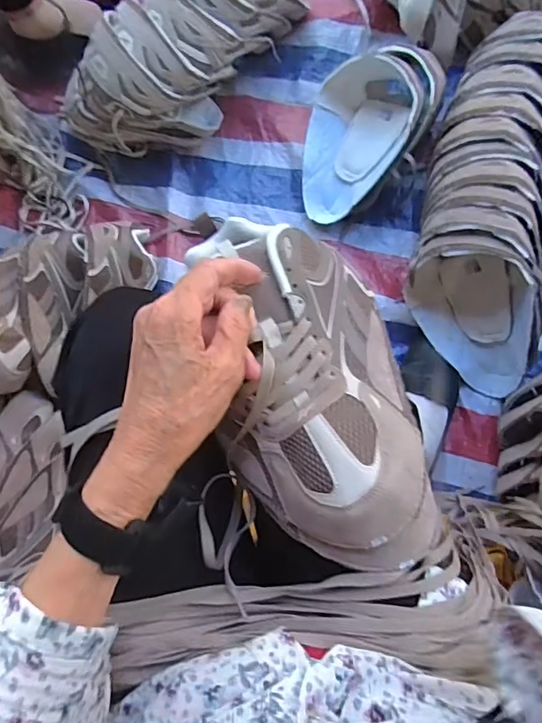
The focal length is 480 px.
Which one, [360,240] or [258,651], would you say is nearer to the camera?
[258,651]

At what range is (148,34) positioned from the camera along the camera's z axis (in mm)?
723

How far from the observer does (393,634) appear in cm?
32.1

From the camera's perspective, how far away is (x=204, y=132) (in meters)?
0.86

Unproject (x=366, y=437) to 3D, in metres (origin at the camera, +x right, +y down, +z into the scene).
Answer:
(0.063, 0.050, 0.317)

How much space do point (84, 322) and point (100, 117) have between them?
0.58m

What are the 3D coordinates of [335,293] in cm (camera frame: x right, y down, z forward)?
(4.9, -5.1, 36.4)

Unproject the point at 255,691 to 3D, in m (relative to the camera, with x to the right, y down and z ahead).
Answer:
(-0.009, 0.195, 0.284)

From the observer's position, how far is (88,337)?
37.7cm

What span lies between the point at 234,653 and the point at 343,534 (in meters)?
0.10

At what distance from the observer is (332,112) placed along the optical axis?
32.37 inches

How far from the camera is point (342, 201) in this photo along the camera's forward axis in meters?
0.82

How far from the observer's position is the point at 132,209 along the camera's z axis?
89.0cm

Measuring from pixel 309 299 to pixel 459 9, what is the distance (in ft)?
2.28

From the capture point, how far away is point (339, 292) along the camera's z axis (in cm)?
36.9

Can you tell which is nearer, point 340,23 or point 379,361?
point 379,361

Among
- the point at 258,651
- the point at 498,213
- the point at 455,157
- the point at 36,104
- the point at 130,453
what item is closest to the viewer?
the point at 130,453

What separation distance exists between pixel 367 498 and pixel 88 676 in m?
0.19

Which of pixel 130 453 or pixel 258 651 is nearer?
pixel 130 453

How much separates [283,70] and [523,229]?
0.56 meters

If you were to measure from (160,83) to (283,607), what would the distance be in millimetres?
750

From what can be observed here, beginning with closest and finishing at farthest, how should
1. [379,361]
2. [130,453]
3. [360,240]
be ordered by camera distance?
[130,453] → [379,361] → [360,240]

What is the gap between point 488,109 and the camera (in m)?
0.69
